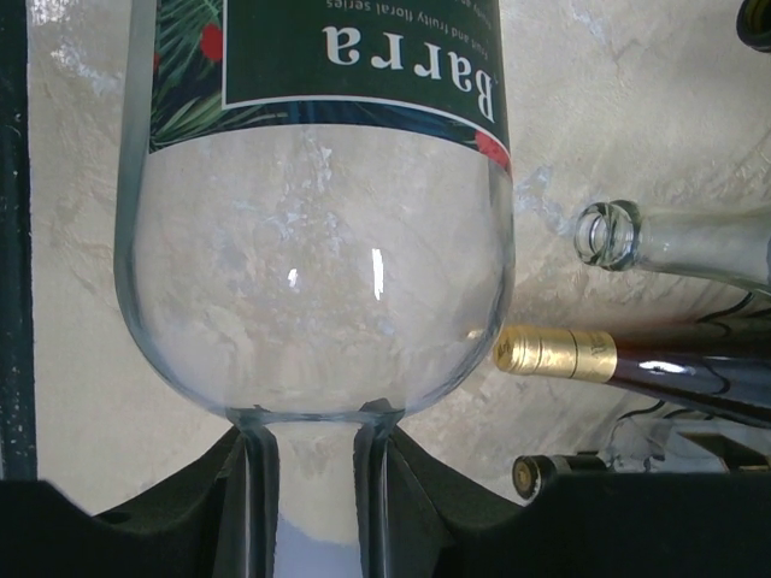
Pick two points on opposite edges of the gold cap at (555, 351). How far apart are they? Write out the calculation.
Actual size ≈ 2.7 cm
Edges: (553, 376), (557, 329)
Size in the image = √((557 − 553)² + (376 − 329)²) = 47 px
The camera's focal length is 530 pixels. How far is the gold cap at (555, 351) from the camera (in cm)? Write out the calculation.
Distance = focal length × actual size / size in the image = 530 × 2.7 / 47 = 30.4 cm
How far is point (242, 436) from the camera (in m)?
0.112
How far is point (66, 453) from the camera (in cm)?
37.1
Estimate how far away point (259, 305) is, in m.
0.090
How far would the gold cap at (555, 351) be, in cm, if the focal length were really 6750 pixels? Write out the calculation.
Distance = focal length × actual size / size in the image = 6750 × 2.7 / 47 = 387.8 cm
